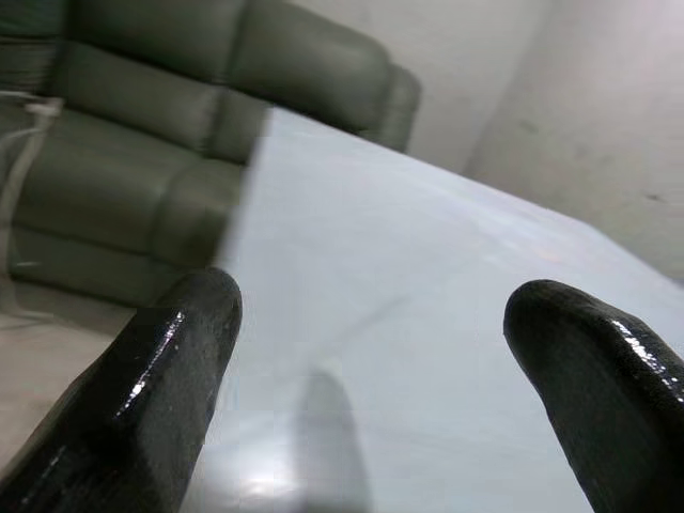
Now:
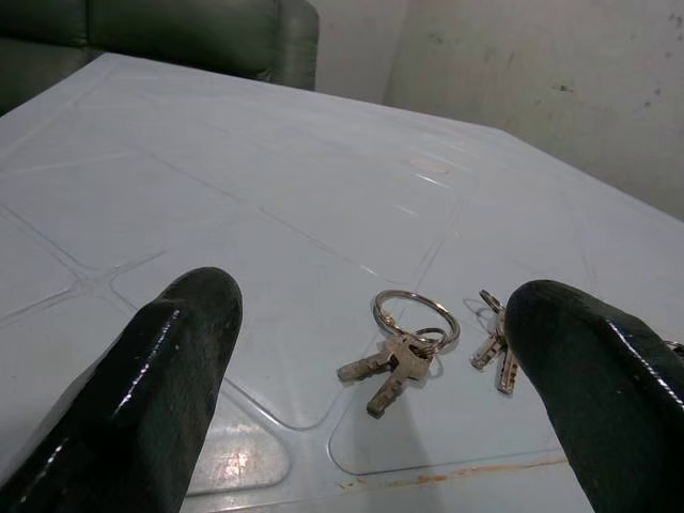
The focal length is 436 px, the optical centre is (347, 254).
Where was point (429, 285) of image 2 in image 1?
hidden
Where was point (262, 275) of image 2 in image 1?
[483, 333]
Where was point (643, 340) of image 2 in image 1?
on the gripper
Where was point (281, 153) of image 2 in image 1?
[439, 226]
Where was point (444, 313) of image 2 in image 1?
hidden
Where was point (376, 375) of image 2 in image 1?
hidden
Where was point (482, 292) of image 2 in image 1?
hidden
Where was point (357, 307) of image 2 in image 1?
hidden
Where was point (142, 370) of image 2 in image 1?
on the gripper
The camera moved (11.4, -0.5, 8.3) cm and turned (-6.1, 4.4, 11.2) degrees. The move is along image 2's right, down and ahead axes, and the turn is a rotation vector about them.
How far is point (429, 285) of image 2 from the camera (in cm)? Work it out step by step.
Match in image 1: hidden, so can't triangulate
Estimated depth ≈ 24.3 cm
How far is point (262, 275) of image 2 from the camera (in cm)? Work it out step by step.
Match in image 1: (483, 333)
Lens distortion: small
Corrected for the turn = (483, 333) rotated by (6.1, -4.4, -11.2) degrees = (454, 261)
Disparity in x = 454 − 262 = 192 px
Pixels from centre = 454 − 347 = 107 px
Depth = (focal length × move right − pixels from centre × move ahead) ÷ disparity = (436 × 11.4 − 107 × 8.3) ÷ 192 = (4970.4 − 888.1) ÷ 192 = 4082.3 ÷ 192 = 21.3 cm
